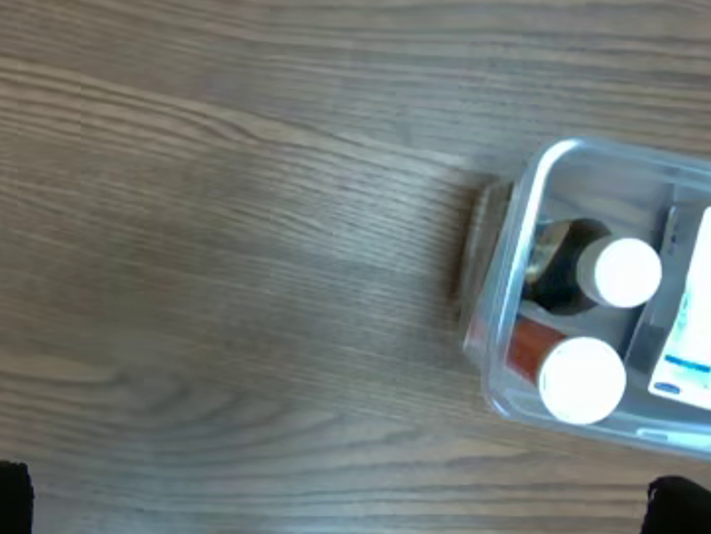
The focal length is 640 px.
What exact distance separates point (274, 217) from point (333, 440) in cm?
13.8

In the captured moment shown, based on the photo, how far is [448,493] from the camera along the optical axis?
394 millimetres

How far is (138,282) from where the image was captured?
36.5 centimetres

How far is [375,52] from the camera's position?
0.372 m

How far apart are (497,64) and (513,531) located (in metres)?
0.286

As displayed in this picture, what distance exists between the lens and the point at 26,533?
0.095 m

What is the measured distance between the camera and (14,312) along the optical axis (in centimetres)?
35.8

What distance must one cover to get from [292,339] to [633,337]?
0.204m

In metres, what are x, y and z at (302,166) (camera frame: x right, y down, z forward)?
(-0.031, -0.058, 0.371)

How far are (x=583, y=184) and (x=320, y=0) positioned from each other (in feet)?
0.624

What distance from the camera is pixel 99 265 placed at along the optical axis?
0.362 metres

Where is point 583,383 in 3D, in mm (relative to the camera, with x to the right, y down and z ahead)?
(88, 45, 250)

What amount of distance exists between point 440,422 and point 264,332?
12.0 centimetres

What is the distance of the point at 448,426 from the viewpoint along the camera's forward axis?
0.391 meters

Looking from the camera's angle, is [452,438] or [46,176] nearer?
[46,176]

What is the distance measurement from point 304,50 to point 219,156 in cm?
7.8

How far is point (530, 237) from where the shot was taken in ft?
0.953

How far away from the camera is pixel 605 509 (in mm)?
407

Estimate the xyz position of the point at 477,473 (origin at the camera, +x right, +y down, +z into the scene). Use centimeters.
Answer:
(7.5, 12.8, 39.6)

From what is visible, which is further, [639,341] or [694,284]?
[639,341]
